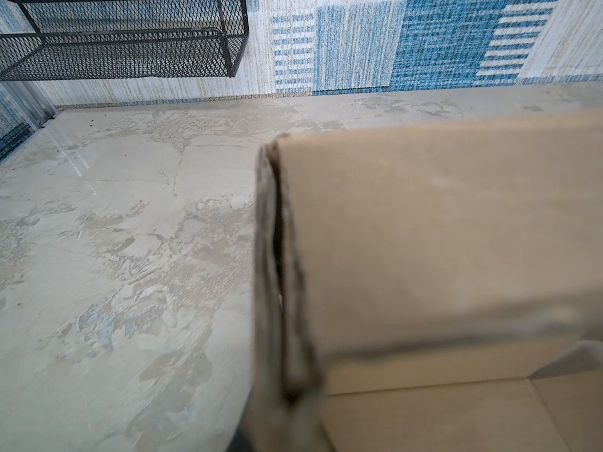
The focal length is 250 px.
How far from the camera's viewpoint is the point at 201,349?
17.7 cm

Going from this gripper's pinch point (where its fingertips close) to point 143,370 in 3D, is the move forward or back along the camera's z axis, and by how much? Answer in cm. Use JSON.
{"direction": "forward", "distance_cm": 7.3}

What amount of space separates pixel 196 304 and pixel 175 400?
0.197 feet

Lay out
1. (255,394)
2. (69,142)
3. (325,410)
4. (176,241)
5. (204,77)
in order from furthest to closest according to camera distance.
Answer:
1. (204,77)
2. (69,142)
3. (176,241)
4. (325,410)
5. (255,394)

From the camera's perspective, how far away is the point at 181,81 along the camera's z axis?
0.42 m

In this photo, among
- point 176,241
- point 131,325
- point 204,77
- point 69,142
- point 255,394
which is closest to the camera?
point 255,394

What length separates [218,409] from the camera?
0.513ft

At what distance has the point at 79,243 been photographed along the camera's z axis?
9.10 inches

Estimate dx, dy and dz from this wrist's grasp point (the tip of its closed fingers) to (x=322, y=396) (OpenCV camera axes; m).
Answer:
(0.021, 0.044, 0.056)

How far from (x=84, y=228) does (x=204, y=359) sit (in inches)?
7.54

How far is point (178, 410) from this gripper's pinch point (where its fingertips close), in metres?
0.11

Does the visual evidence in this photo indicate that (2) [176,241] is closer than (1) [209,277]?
No

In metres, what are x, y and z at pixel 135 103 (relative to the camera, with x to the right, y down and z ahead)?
(-0.293, -0.202, 0.416)

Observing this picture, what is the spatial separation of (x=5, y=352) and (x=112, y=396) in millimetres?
99

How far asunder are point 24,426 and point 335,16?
1.710ft

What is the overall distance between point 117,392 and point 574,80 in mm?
701

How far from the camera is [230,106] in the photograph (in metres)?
0.40

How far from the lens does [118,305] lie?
7.68 inches

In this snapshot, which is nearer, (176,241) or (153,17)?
(176,241)

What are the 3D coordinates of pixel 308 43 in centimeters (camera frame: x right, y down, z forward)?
(0.9, -27.2, 39.6)

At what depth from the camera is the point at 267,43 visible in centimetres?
39.2

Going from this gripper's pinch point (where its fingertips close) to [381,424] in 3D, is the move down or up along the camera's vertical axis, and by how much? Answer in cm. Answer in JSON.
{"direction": "down", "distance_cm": 5.5}

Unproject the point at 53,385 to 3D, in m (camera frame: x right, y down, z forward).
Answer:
(-0.169, 0.102, 0.160)

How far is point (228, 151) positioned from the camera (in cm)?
32.1

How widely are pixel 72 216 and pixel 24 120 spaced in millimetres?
348

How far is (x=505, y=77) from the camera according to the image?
45.2 centimetres

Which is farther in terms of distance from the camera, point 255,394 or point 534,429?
point 534,429
